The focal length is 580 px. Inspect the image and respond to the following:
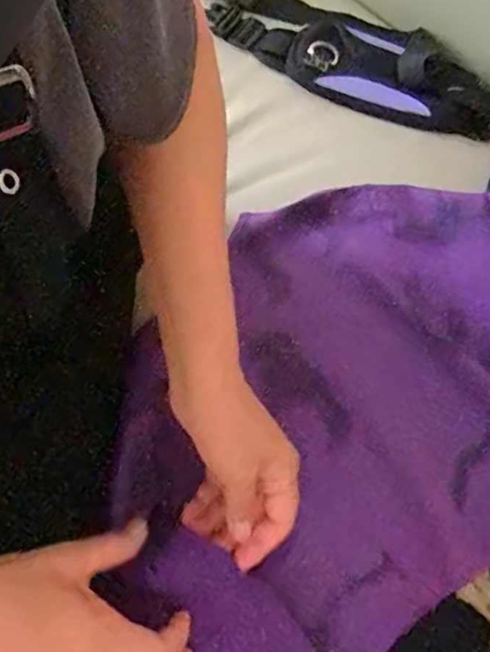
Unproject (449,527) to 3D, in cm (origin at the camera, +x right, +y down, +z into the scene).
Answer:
(15.3, 14.7, 45.9)

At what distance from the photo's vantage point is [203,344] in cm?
39.0

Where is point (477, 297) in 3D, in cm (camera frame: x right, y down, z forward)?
(20.5, -2.6, 51.0)

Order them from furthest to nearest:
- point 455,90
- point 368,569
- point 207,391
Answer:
point 455,90 → point 368,569 → point 207,391

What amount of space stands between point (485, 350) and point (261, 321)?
0.636 feet

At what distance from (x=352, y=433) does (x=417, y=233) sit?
0.193 m

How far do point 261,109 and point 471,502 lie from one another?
1.450 ft

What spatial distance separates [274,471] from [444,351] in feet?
0.647

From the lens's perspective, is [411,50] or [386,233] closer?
[386,233]

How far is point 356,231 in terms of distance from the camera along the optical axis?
1.794ft

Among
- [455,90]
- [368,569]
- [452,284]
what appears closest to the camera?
[368,569]

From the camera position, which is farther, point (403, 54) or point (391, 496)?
point (403, 54)

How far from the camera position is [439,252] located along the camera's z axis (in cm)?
52.9

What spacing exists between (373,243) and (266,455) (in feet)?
0.787

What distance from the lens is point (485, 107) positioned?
58.8cm

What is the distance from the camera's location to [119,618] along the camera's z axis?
1.217ft

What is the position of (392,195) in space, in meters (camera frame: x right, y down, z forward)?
(0.143, -0.127, 0.548)

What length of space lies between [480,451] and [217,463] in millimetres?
214

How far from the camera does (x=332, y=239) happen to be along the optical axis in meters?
0.549

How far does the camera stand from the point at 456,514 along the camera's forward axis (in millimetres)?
461

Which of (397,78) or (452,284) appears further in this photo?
(397,78)

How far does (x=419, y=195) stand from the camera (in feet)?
1.807

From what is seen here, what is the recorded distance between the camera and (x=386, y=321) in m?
0.525
